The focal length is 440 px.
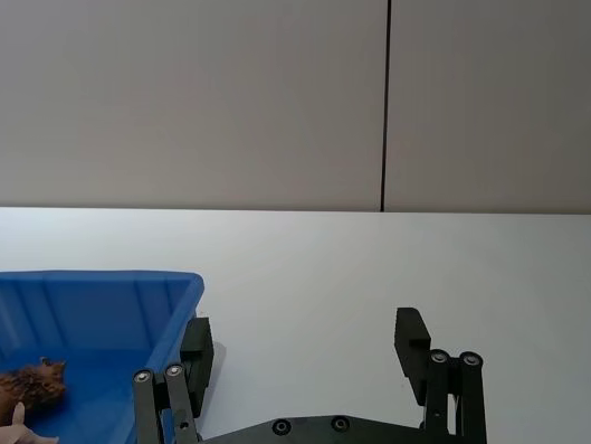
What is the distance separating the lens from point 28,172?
61.3 cm

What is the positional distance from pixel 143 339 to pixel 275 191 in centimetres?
28.0

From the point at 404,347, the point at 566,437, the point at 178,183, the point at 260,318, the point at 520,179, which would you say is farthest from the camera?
the point at 178,183

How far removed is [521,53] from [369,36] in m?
0.160

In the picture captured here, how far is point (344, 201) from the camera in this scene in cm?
57.0

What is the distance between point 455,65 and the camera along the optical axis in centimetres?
47.4

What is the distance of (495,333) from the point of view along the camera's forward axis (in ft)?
1.184

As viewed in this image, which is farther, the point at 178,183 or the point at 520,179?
the point at 178,183

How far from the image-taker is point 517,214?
21.30 inches

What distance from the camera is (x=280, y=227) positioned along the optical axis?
537mm

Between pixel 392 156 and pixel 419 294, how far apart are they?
191mm

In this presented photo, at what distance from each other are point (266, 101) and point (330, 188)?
13.5cm

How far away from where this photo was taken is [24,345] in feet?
1.174

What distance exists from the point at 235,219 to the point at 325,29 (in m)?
0.250

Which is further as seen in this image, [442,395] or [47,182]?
[47,182]

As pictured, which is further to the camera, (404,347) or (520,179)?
(520,179)

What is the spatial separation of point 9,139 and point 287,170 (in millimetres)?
385

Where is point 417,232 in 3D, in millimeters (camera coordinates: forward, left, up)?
(513, -142, -12)

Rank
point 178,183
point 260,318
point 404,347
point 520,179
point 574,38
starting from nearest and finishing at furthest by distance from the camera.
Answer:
point 404,347 → point 260,318 → point 574,38 → point 520,179 → point 178,183

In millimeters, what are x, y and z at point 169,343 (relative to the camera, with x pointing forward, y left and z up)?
(267, 77, -74)

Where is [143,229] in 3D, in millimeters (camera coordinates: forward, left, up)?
(548, 190, -10)

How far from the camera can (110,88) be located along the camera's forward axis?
21.24 inches

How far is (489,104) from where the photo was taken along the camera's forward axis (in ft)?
1.596
